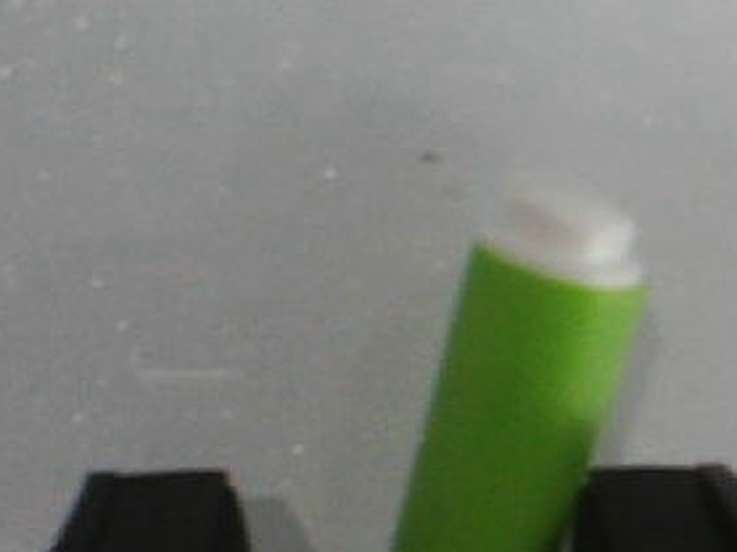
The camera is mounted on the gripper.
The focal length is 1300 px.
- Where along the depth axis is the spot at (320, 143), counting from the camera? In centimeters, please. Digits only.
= 11.6
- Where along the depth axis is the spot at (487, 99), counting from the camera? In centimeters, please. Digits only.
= 11.5
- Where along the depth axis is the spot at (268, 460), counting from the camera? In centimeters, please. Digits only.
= 12.2
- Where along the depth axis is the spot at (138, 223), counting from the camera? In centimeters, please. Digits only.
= 11.9
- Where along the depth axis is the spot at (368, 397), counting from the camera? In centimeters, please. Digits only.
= 12.1
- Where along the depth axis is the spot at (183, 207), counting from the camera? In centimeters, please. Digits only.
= 11.8
